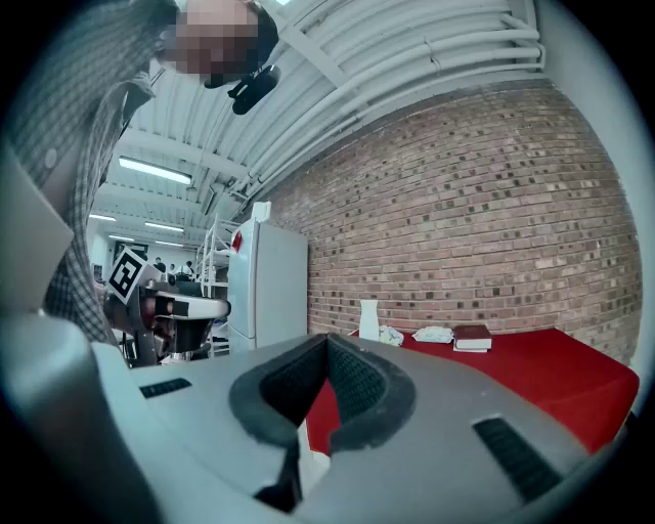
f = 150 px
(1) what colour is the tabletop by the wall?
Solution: The tabletop is red.
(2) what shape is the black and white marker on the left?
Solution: It's square, tilted onto a corner.
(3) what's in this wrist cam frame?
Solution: A fisheye view past the gripper shows a red-topped table with a few items against a brick wall, a pale fridge, a person in a checked shirt and workshop gear in the background.
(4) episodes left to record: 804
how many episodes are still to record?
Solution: 804 episodes
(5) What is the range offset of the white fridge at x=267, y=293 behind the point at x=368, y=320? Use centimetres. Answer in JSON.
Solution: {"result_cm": 40.9}
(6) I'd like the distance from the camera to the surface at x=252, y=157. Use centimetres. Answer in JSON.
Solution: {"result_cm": 190.4}
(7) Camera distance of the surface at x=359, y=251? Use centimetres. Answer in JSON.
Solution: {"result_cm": 113.3}
